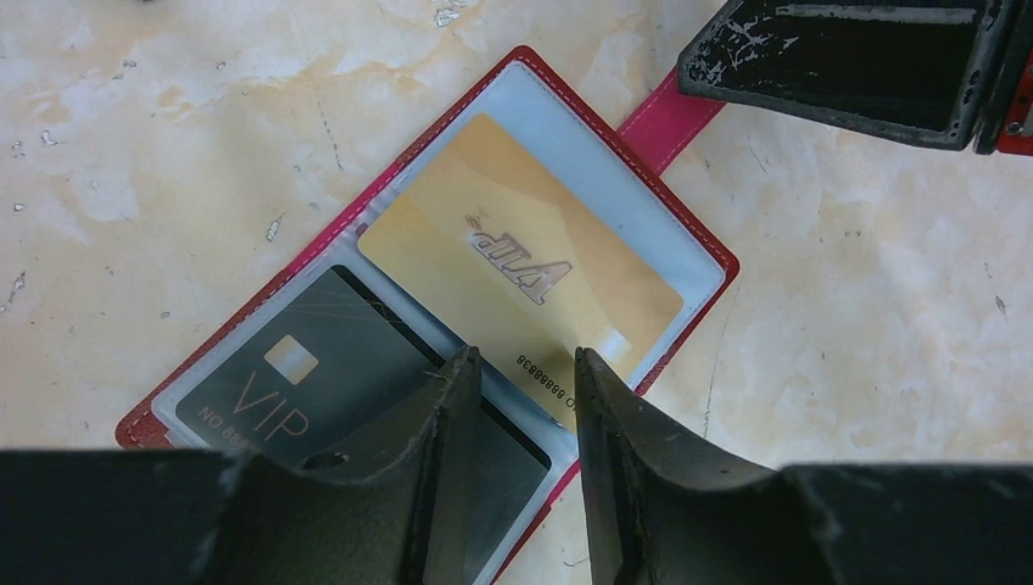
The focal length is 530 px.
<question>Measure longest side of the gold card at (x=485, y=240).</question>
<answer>8.9 cm.</answer>
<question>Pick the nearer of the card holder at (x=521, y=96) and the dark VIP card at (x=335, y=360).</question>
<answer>The dark VIP card.</answer>
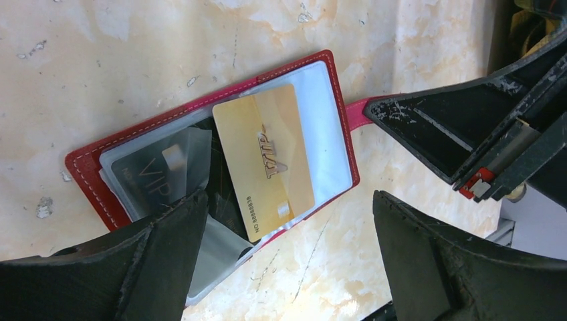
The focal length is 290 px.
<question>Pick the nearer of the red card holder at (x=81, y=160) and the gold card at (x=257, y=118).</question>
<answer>The red card holder.</answer>
